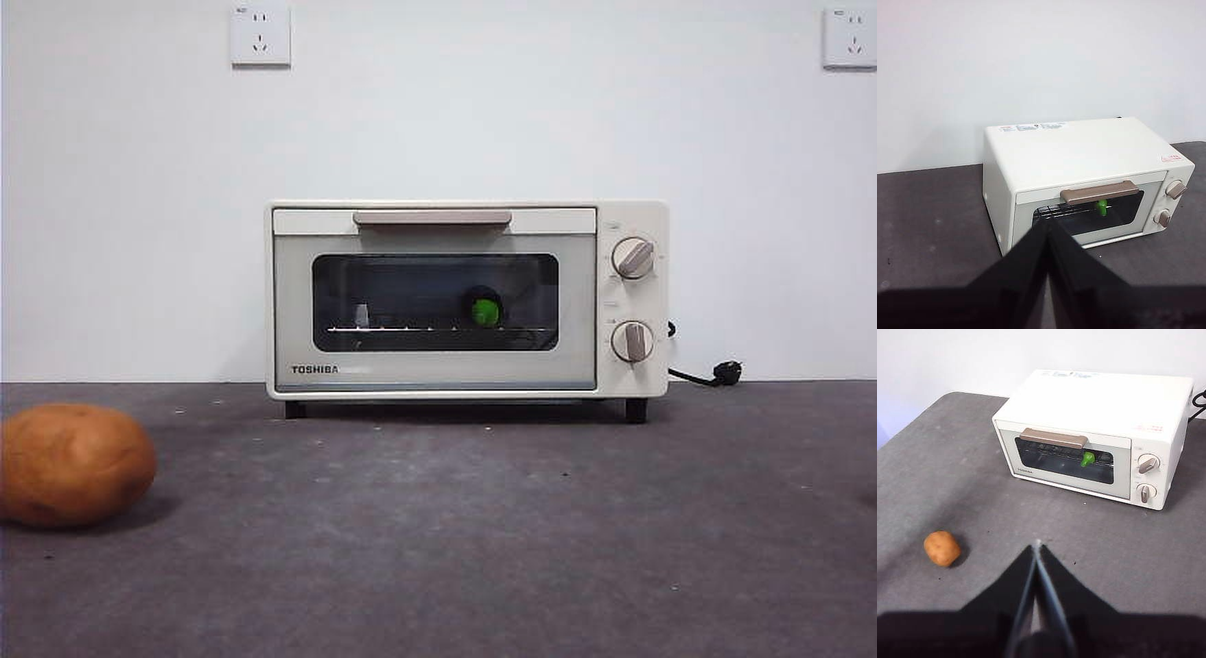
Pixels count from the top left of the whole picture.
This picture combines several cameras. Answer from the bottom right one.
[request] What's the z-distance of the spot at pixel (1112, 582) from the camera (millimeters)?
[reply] roughly 571 millimeters
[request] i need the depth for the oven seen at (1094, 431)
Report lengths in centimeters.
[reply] roughly 55.6 centimeters
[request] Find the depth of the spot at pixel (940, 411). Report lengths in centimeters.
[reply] roughly 110.6 centimeters
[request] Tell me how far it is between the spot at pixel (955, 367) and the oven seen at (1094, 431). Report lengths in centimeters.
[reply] roughly 77.6 centimeters
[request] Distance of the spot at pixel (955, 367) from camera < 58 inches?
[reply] yes
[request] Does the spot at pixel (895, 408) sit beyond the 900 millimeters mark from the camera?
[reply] yes
